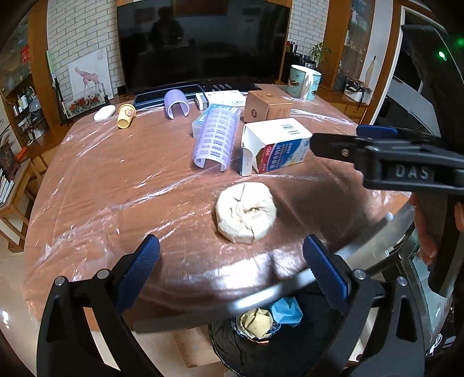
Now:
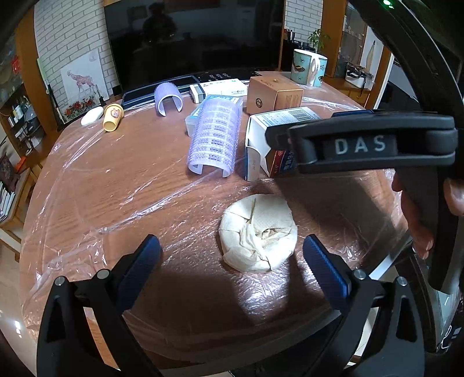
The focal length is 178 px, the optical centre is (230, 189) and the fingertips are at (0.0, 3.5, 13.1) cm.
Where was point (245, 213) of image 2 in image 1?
[236, 195]
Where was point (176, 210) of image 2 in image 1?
[182, 194]
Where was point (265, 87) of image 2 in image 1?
[260, 100]
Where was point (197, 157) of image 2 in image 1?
[201, 152]
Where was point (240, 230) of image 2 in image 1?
[231, 206]
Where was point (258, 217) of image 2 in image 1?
[246, 198]
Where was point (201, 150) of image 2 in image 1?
[205, 147]
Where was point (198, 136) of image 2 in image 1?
[203, 137]
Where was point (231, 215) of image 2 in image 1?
[225, 196]
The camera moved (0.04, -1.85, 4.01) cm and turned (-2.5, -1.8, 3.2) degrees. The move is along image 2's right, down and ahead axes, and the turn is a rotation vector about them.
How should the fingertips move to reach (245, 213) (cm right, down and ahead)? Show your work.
Same point in image 1: (236, 195)
Lens distortion: small
With the camera's turn undone = (236, 195) rotated by (2.5, 1.8, -3.2) degrees = (242, 187)
Shift in y = 187 - 213 = -26 px
Pixels from centre = 187 - 189 = -2 px
Depth = (focal length · move down - pixels from centre · move ahead) / shift = (178 · (-1.85) - (-2) · 4.01) / (-26) = (-329.3 - (-8.02)) / (-26) = -321.28 / (-26) = 12.4 cm
Right of the camera = (x - centre x) · depth / focal length = (245 - 230) · 12.4 / 178 = 1.0 cm
Down from the camera = (y - centre y) · depth / focal length = (213 - 189) · 12.4 / 178 = 1.7 cm
From the fingertips = (right, down, depth) - fingertips = (1.0, 1.7, 12.4) - (0.0, 3.5, 13.1) = (1.0, -1.8, -0.7) cm
Between the fingers? no
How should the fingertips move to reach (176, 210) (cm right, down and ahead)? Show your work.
Same point in image 1: (182, 194)
Lens distortion: small
With the camera's turn undone = (182, 194) rotated by (2.5, 1.8, -3.2) degrees = (188, 189)
Shift in y = 189 - 210 = -21 px
Pixels from centre = 189 - 189 = 0 px
Depth = (focal length · move down - pixels from centre · move ahead) / shift = (178 · (-1.85) - 0 · 4.01) / (-21) = (-329.3 - 0) / (-21) = -329.3 / (-21) = 15.7 cm
Right of the camera = (x - centre x) · depth / focal length = (176 - 230) · 15.7 / 178 = -4.8 cm
Down from the camera = (y - centre y) · depth / focal length = (210 - 189) · 15.7 / 178 = 1.9 cm
From the fingertips = (right, down, depth) - fingertips = (-4.8, 1.9, 15.7) - (0.0, 3.5, 13.1) = (-4.8, -1.6, 2.6) cm
Between the fingers? no
